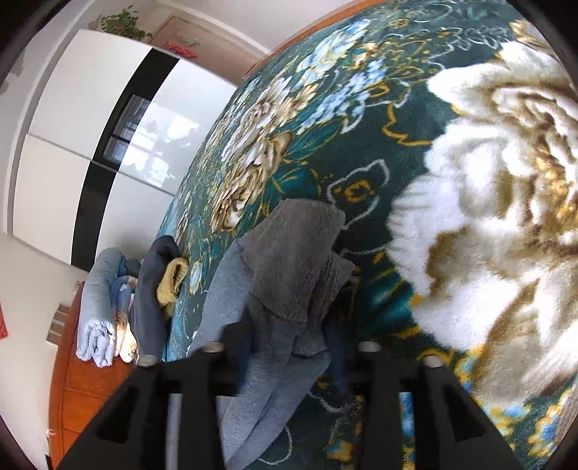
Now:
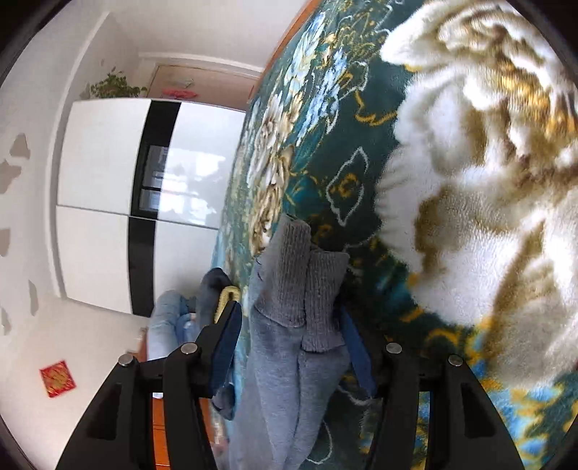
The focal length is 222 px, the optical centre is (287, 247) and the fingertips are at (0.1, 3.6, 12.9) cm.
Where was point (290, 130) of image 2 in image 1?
[292, 117]
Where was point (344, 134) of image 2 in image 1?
[363, 140]
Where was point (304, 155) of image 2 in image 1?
[305, 146]
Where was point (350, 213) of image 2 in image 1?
[355, 219]
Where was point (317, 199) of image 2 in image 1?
[314, 194]
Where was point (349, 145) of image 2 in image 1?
[368, 153]
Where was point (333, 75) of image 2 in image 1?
[363, 81]
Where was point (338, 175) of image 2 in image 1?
[347, 178]
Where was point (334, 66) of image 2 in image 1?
[367, 73]
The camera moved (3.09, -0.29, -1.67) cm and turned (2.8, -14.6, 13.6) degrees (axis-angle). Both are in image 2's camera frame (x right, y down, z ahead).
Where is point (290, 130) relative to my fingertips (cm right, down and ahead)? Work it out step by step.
In image 1: (292, 117)
Lens distortion: too large to triangulate
Estimated depth ≈ 29.2 cm
Right of the camera ≈ 0.4 cm
Down from the camera ≈ -17.1 cm
From the fingertips = (right, down, depth) - fingertips = (0.4, -17.1, 29.2) - (0.1, 3.6, 12.9) = (0.3, -20.7, 16.3) cm
Would closing now pinch that exact spot? no
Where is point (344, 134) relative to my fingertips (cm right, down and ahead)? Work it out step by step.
In image 1: (363, 140)
Lens distortion: significant, but it mostly cancels in the depth
With the camera's turn undone = (363, 140) rotated by (-2.8, 14.6, -13.6) degrees = (400, 119)
Parallax in x = 400 - 344 = 56 px
Pixels from centre = 400 - 287 = 113 px
Depth = (focal length · move right - pixels from centre · move ahead) / parallax = (222 · 3.09 - 113 · (-1.67)) / 56 = (685.98 - (-188.71)) / 56 = 874.69 / 56 = 15.6 cm
Right of the camera ≈ 4.5 cm
Down from the camera ≈ -9.0 cm
From the fingertips = (right, down, depth) - fingertips = (4.5, -9.0, 15.6) - (0.1, 3.6, 12.9) = (4.4, -12.6, 2.7) cm
Would closing now pinch that exact spot? no
